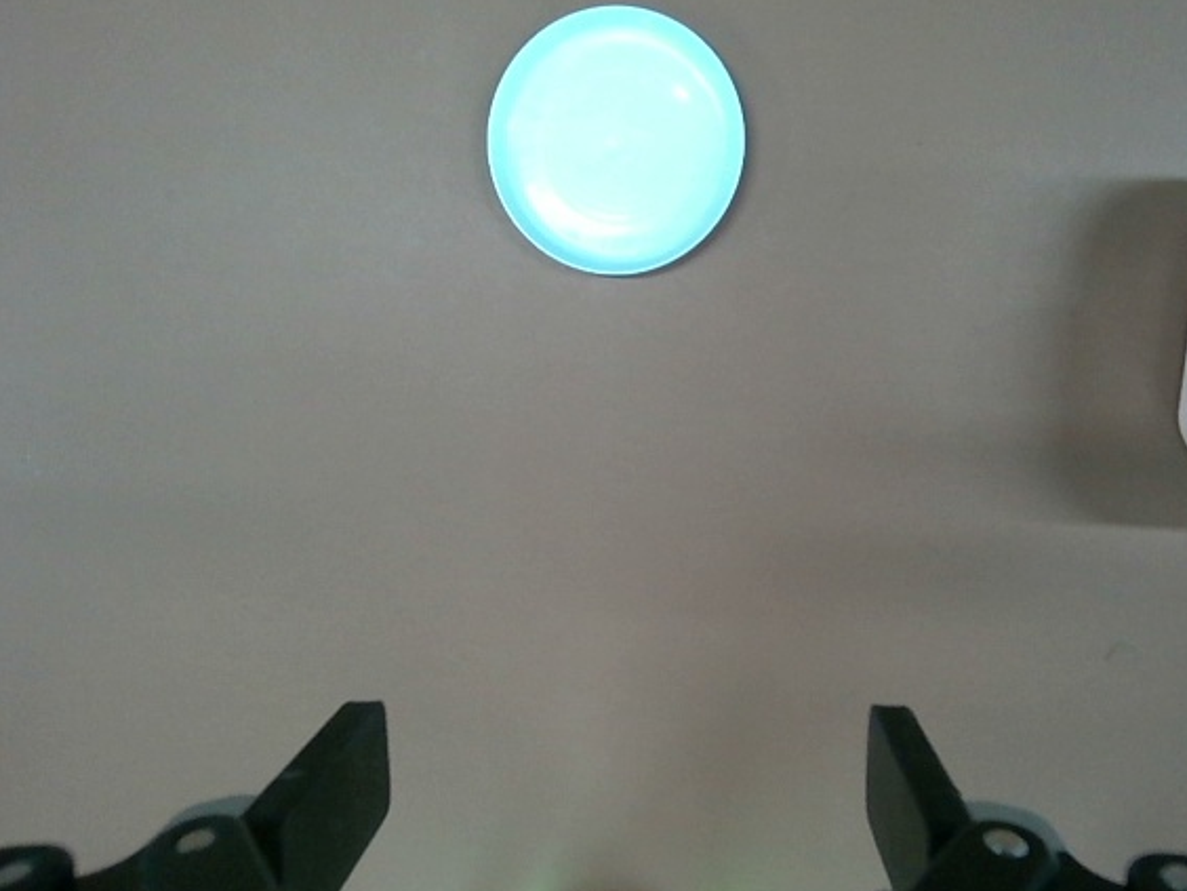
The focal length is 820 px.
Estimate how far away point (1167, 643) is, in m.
0.643
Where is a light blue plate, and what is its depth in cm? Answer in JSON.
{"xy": [617, 127], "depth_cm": 59.0}
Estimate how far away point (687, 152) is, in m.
0.590
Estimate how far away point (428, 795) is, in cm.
69.2
